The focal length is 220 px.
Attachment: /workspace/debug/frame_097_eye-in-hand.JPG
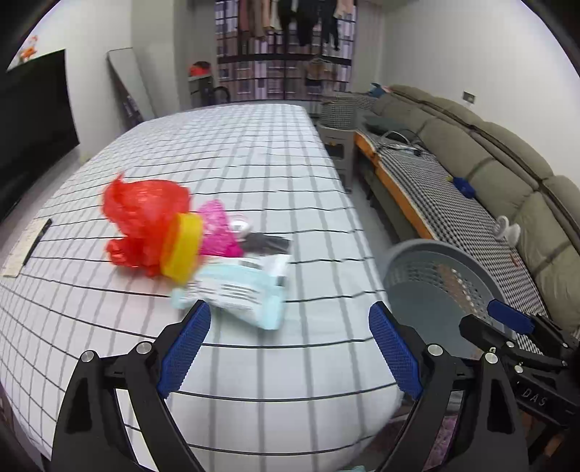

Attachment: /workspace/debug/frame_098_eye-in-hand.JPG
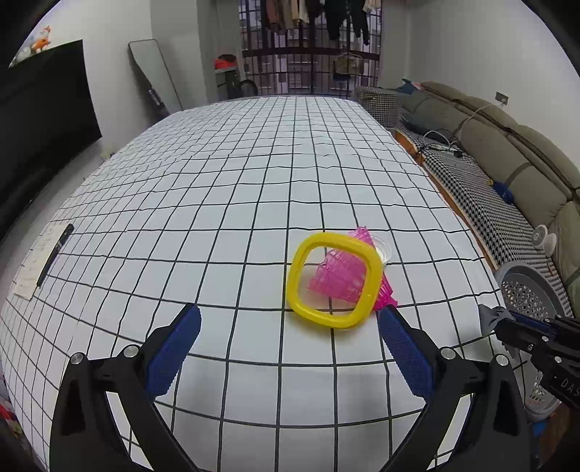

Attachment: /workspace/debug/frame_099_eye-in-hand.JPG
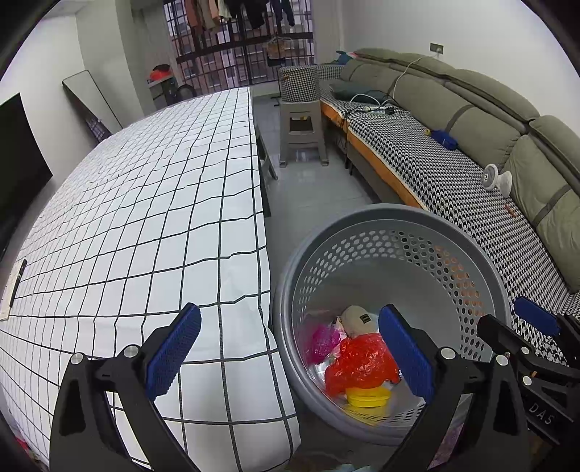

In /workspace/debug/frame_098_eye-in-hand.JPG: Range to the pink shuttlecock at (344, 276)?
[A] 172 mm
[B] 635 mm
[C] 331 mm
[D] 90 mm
A
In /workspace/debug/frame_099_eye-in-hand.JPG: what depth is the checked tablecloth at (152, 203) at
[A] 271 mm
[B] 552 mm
A
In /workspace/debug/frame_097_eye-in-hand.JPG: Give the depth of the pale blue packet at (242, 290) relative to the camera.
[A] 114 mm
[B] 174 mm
B
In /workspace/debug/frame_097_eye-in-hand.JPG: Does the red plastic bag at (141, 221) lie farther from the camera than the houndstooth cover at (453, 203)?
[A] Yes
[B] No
B
